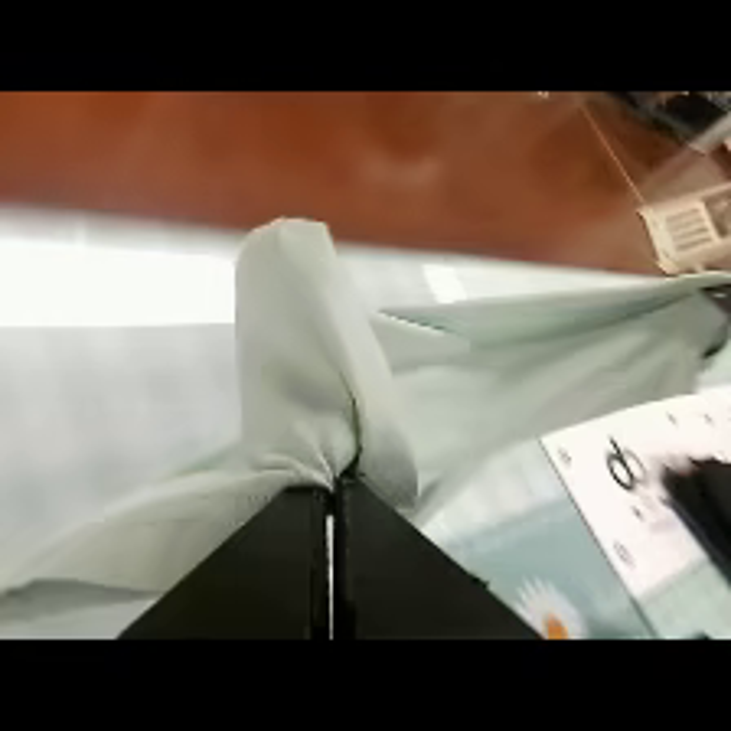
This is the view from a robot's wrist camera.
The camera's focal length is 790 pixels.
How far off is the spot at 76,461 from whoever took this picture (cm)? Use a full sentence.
The camera sees the spot at 76,461 at a depth of 60.9 cm.

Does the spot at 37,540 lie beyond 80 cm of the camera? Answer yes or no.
no

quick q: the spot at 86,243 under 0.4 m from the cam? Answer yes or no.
no

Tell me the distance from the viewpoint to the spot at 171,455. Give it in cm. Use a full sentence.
In this image, the depth of the spot at 171,455 is roughly 66.8 cm.

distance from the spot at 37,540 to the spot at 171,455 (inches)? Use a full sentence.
distance from the spot at 37,540 to the spot at 171,455 is roughly 5.4 in

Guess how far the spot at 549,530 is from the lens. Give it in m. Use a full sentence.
The estimated depth of the spot at 549,530 from the camera is 0.961 m.

